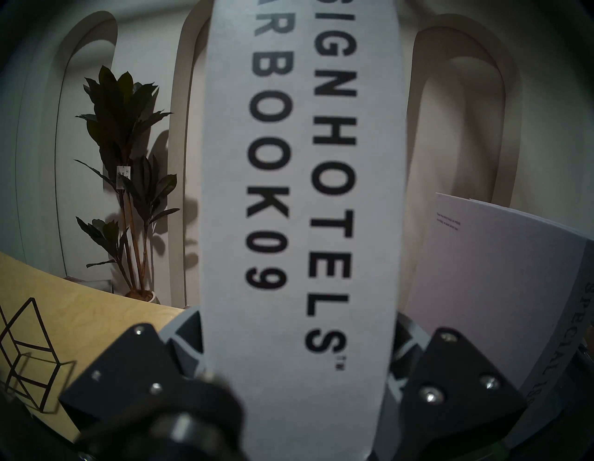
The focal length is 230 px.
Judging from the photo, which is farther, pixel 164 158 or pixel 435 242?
pixel 164 158

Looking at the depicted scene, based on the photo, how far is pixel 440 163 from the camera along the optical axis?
1336 mm

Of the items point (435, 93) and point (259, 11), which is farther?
point (435, 93)

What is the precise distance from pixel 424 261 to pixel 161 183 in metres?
1.356

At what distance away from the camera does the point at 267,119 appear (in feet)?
0.174

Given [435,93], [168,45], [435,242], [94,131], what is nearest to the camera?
[435,242]

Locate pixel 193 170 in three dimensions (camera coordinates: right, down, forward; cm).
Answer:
(-66.3, -39.9, 144.6)

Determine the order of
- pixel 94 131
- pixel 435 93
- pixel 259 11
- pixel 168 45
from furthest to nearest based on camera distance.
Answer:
pixel 435 93 > pixel 168 45 > pixel 94 131 > pixel 259 11

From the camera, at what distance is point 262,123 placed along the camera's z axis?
0.174 feet

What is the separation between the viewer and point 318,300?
0.186 ft

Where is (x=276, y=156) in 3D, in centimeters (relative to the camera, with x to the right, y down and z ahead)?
(-0.4, -1.8, 5.4)

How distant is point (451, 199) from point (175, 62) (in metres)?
1.528

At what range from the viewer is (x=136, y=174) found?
1.164 meters

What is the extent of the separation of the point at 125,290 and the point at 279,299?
1.893m

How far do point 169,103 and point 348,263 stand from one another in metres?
1.503

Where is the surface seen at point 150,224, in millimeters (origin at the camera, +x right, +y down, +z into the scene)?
(-900, -39, 1346)

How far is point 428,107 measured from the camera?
4.141ft

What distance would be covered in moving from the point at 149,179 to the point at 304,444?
1.453 m

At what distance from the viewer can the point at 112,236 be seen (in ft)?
3.490

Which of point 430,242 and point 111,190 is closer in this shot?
point 430,242

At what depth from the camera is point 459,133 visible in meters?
1.281

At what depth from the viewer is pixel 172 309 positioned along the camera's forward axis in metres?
0.500

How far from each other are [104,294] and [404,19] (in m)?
1.761
